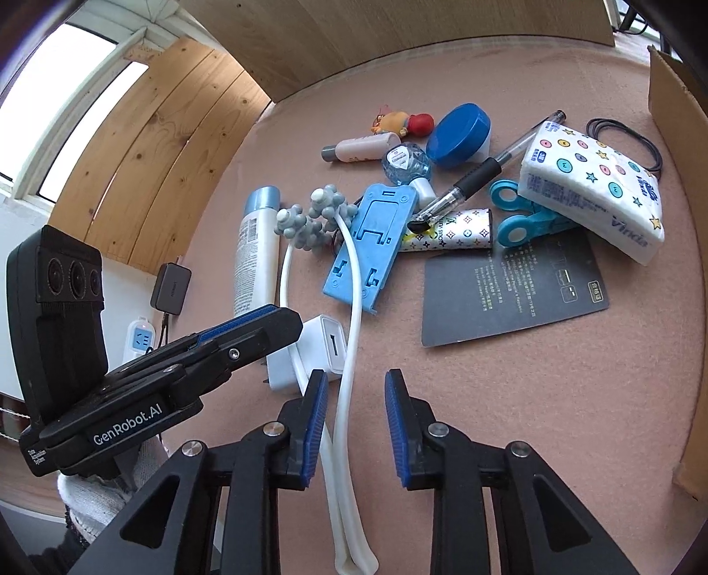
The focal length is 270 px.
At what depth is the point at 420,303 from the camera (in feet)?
0.471

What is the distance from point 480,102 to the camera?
0.501 feet

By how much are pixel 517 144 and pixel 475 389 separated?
143 mm

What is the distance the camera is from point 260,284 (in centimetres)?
19.2

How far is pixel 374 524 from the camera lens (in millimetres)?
118

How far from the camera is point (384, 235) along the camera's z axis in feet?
0.483

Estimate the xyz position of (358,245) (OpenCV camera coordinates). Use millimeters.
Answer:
(2, -36, 156)

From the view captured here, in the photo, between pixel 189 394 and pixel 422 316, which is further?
pixel 422 316

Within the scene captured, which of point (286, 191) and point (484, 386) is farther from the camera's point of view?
point (286, 191)

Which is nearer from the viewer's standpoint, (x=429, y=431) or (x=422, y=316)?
(x=429, y=431)

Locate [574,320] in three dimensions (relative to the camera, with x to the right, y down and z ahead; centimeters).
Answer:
(10.2, 0.6, 9.7)

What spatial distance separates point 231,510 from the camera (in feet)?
0.148

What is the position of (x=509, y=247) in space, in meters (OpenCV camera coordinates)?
(0.077, -0.030, 0.120)

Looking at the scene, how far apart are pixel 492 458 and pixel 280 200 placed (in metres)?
0.263

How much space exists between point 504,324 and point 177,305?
37.2 centimetres

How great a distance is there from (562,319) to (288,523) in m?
0.213

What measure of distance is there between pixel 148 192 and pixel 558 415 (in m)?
0.519

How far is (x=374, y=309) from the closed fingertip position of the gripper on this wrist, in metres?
0.046

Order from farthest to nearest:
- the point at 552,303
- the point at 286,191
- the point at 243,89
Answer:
the point at 243,89 → the point at 286,191 → the point at 552,303

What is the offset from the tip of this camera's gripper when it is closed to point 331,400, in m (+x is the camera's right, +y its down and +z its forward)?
(-0.015, 0.019, 0.027)

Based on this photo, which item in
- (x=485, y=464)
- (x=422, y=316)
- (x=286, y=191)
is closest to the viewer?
(x=485, y=464)

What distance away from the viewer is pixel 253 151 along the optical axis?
0.342 metres

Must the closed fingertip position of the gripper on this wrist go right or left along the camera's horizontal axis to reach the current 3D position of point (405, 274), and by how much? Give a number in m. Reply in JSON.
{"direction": "right", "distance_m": 0.028}

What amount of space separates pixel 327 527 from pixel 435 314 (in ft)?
0.487

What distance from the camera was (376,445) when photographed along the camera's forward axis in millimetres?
134

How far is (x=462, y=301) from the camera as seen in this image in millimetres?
130

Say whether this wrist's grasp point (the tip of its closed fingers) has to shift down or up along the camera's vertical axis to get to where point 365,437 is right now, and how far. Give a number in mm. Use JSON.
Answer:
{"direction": "down", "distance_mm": 35}
